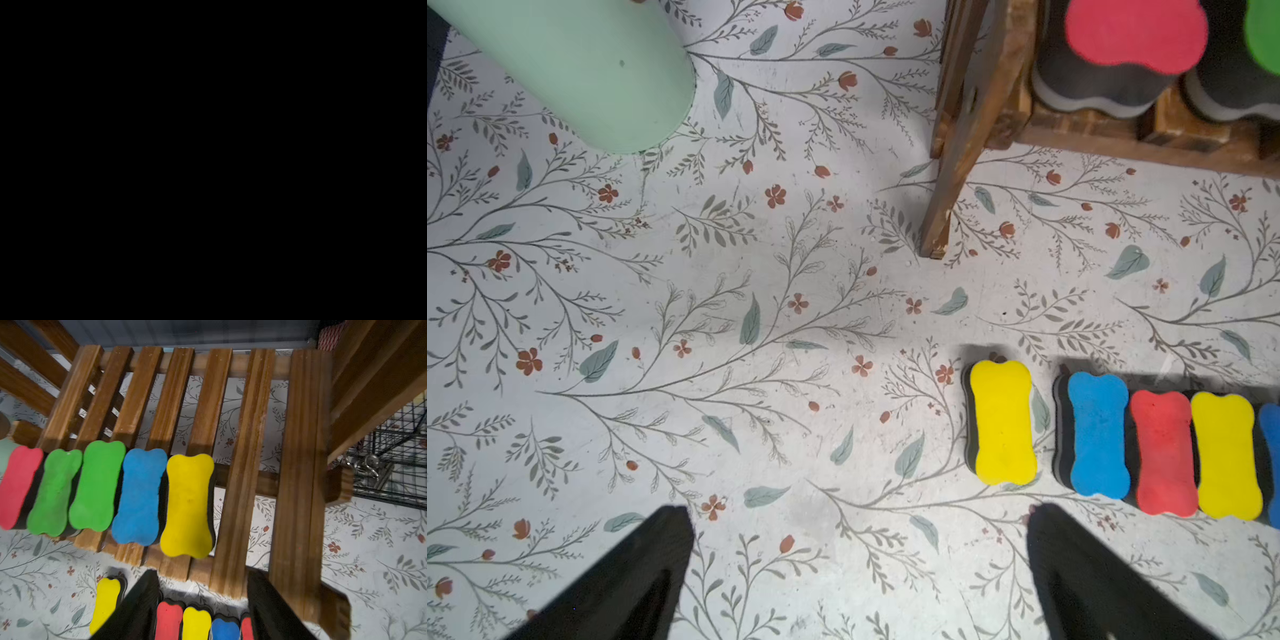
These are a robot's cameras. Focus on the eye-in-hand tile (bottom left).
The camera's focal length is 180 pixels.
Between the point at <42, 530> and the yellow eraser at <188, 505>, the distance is 12.3 cm.
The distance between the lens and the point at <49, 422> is 19.3 cm.
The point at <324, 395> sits 16.2 cm from the camera.
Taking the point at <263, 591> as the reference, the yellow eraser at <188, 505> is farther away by 5.2 cm.
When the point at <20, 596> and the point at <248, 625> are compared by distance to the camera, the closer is the point at <248, 625>.
